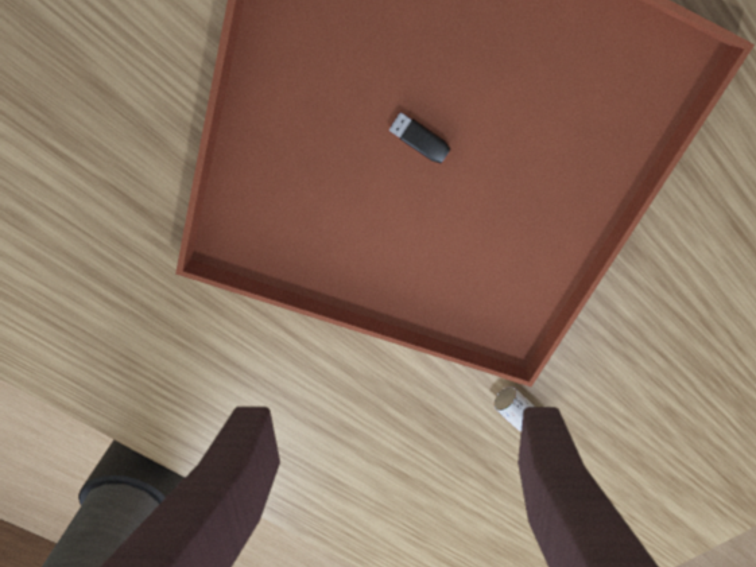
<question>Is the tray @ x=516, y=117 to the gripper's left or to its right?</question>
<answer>right</answer>
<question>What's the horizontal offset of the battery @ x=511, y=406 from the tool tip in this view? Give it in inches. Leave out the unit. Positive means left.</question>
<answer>-3.0</answer>
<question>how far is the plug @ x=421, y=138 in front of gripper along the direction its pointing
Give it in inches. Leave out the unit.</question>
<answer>10.6</answer>
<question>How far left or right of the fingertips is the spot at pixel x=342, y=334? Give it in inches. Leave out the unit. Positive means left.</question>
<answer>+2.8</answer>
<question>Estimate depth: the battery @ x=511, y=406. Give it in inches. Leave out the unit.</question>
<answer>18.4</answer>
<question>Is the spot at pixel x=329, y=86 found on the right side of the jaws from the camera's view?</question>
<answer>no</answer>
